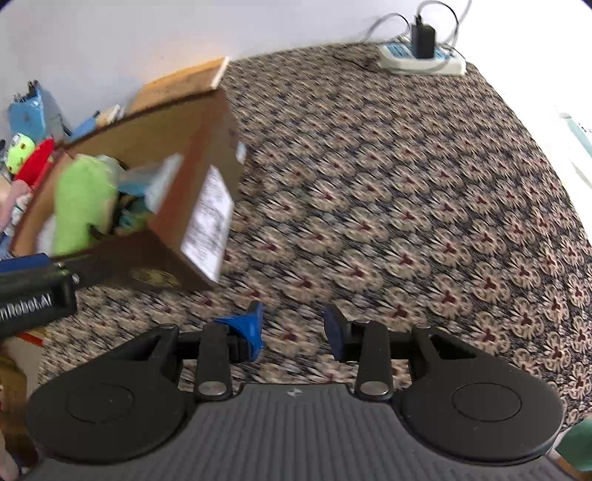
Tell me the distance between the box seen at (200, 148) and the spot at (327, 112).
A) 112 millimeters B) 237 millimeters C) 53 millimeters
B)

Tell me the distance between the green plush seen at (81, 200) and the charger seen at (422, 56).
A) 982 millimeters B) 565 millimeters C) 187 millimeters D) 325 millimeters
B)

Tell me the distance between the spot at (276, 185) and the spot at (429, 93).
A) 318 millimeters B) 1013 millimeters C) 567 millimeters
A)

